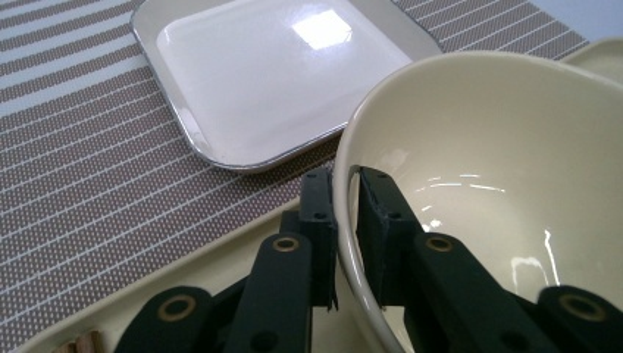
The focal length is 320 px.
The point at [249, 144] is 0 centimetres above the work surface.
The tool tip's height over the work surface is 4 centimetres.
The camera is 14 centimetres above the work surface.
